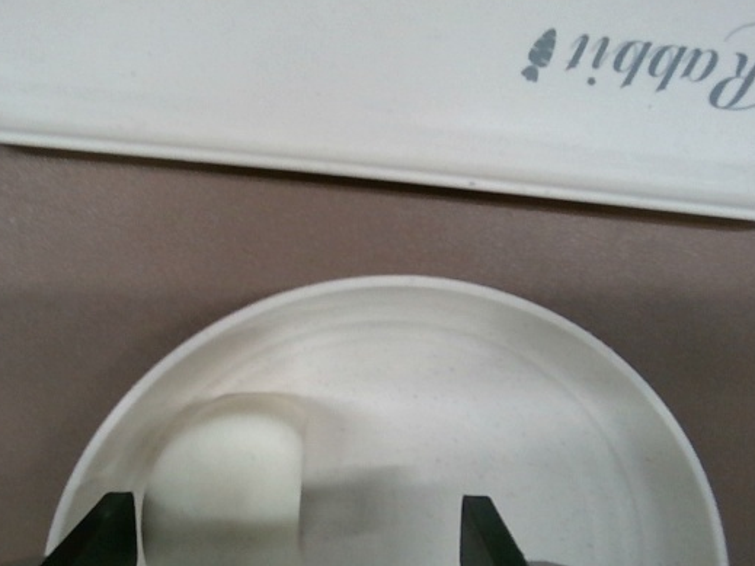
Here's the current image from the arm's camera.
1. Compared with the jaws, is the tray at (601, 83) on the left or the right?
Right
2. What is the depth gap between the gripper fingertips and the plate at (442, 389), along the approach direction only (inches)?
Approximately 0.6 inches
3. How far to go forward till I'm level with the tray at (601, 83) (inches)?
Approximately 0.7 inches
4. How big is the sideways gap from the hand to the plate at (442, 389), and which way (inches)?
Right: 1.8 inches
